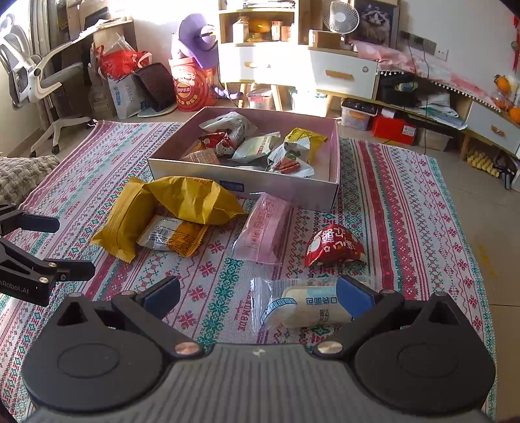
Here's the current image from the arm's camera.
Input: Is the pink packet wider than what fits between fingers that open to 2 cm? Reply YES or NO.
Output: YES
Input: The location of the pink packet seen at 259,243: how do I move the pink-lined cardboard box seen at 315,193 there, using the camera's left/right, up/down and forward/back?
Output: 6.4 cm to the left, 5.3 cm down and 4.7 cm back
